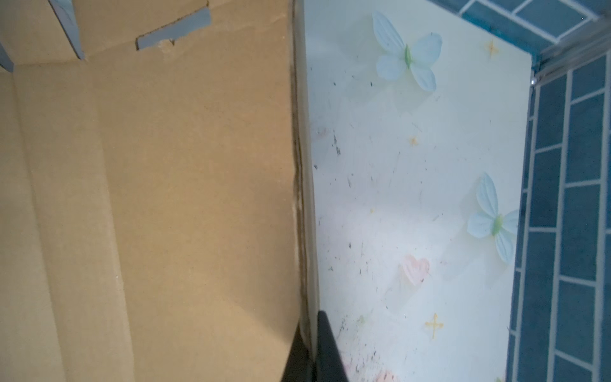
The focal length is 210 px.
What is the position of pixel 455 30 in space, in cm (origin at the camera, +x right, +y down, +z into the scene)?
(20.5, -22.6, 30.6)

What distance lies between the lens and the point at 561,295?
29.6 cm

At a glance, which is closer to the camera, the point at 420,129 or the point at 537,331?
the point at 420,129

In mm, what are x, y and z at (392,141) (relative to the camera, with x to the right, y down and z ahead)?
(101, -68, 268)

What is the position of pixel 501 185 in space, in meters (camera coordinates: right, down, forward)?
(0.270, -0.020, 0.305)

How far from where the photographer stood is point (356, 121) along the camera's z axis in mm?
258

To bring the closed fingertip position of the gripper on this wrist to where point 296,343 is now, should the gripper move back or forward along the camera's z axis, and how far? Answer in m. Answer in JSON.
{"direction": "back", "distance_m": 0.019}

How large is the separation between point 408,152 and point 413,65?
11.2 centimetres

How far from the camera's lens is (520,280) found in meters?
0.340

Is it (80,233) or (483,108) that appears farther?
(483,108)

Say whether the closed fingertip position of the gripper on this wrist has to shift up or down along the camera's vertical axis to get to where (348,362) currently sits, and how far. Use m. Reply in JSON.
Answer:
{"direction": "down", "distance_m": 0.113}

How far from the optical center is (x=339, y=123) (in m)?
0.253

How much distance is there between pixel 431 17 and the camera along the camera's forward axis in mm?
298

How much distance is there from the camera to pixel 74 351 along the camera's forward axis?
0.150m

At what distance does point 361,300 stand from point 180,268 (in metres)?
0.188

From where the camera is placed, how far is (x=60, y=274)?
0.144m

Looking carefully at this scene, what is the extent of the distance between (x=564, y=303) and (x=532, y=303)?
0.116 feet

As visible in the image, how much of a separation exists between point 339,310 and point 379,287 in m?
0.052

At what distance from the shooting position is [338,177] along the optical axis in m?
0.247

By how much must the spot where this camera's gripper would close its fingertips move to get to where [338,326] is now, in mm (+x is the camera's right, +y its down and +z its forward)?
(31, 78, 139)

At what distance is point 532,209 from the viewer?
351 millimetres

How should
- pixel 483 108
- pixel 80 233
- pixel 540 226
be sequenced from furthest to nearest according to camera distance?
pixel 540 226, pixel 483 108, pixel 80 233

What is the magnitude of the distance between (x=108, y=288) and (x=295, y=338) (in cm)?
14.7

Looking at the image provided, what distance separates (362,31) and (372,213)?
213 mm

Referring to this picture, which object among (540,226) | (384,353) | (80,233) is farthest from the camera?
(540,226)

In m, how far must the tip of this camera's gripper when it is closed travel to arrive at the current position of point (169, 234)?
0.095

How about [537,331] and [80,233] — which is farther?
[537,331]
